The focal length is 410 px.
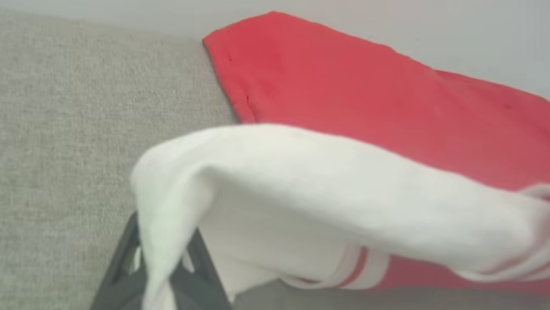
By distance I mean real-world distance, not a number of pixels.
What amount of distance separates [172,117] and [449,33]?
0.436m

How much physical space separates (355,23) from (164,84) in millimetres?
323

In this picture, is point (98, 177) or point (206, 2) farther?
point (206, 2)

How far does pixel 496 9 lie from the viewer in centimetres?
53.9

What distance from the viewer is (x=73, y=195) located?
0.480 feet

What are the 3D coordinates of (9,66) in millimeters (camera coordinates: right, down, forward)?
(-136, -48, 192)

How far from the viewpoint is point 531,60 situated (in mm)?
610

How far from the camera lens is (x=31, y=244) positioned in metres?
0.124

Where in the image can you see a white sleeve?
[312, 178]

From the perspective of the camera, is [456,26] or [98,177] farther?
[456,26]

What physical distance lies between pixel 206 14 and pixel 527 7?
374mm

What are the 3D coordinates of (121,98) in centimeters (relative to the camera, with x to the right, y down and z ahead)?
(-7.9, -3.0, 20.6)

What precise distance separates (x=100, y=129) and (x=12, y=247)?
0.245ft

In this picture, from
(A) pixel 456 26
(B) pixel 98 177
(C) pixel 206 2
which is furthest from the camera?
(A) pixel 456 26

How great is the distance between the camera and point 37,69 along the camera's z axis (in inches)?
7.81

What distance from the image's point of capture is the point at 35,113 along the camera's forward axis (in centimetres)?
17.2

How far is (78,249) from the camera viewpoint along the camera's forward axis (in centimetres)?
13.0

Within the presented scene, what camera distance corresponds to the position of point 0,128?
0.514 feet
